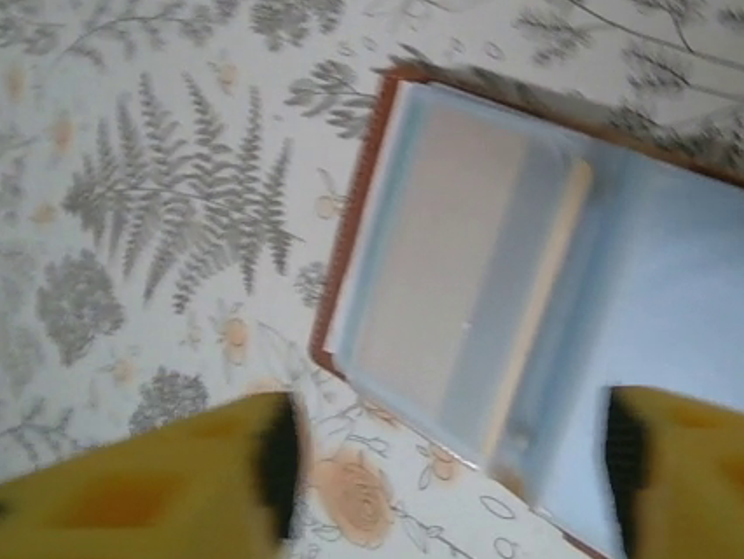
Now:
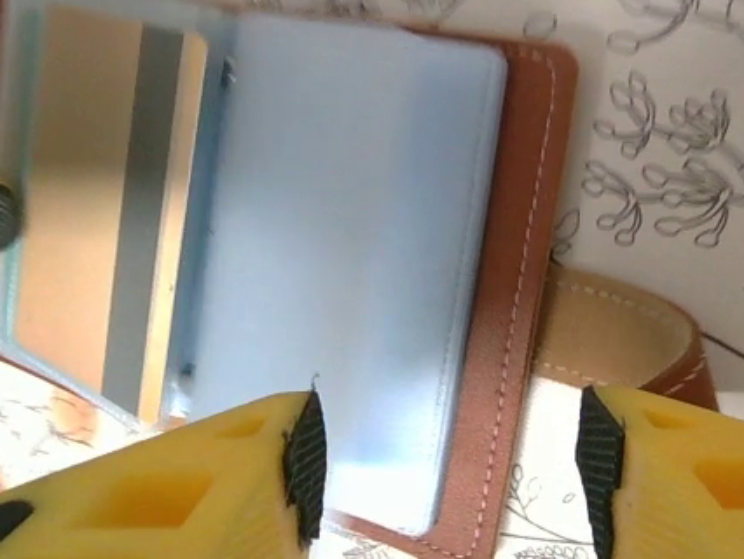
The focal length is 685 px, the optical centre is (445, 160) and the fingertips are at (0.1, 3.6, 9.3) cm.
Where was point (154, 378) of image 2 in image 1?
[493, 424]
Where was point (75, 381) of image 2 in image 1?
[412, 407]
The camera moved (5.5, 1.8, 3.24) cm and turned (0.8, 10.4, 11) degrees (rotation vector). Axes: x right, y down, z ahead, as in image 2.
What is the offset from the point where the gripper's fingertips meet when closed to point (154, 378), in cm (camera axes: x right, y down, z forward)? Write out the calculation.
Match in image 1: (493, 424)
Lens distortion: small
Without the rotation = (493, 424) rotated by (-0.8, -10.4, -11) degrees = (420, 432)
Shift in x = 420 - 154 = 266 px
Pixels from centre = 420 - 445 = -25 px
Depth = (focal length * move right - pixels from centre * move ahead) / shift = (685 * 5.5 - (-25) * 3.24) / 266 = (3767.5 - (-81)) / 266 = 3848.5 / 266 = 14.5 cm
Right of the camera = (x - centre x) * depth / focal length = (154 - 445) * 14.5 / 685 = -6.2 cm
Down from the camera = (y - centre y) * depth / focal length = (378 - 160) * 14.5 / 685 = 4.6 cm
Offset = (right, down, depth) - fingertips = (-6.2, 4.6, 14.5) - (0.1, 3.6, 9.3) = (-6.3, 1.0, 5.2) cm
Would the fingertips close on that exact spot? no
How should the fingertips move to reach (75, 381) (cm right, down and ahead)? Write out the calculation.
Match in image 1: (412, 407)
Lens distortion: small
Without the rotation = (412, 407) rotated by (-0.8, -10.4, -11) degrees = (336, 437)
Shift in x = 336 - 75 = 261 px
Pixels from centre = 336 - 445 = -109 px
Depth = (focal length * move right - pixels from centre * move ahead) / shift = (685 * 5.5 - (-109) * 3.24) / 261 = (3767.5 - (-353.16)) / 261 = 4120.66 / 261 = 15.8 cm
Right of the camera = (x - centre x) * depth / focal length = (75 - 445) * 15.8 / 685 = -8.5 cm
Down from the camera = (y - centre y) * depth / focal length = (381 - 160) * 15.8 / 685 = 5.1 cm
Offset = (right, down, depth) - fingertips = (-8.5, 5.1, 15.8) - (0.1, 3.6, 9.3) = (-8.6, 1.5, 6.5) cm
Would the fingertips close on that exact spot? no
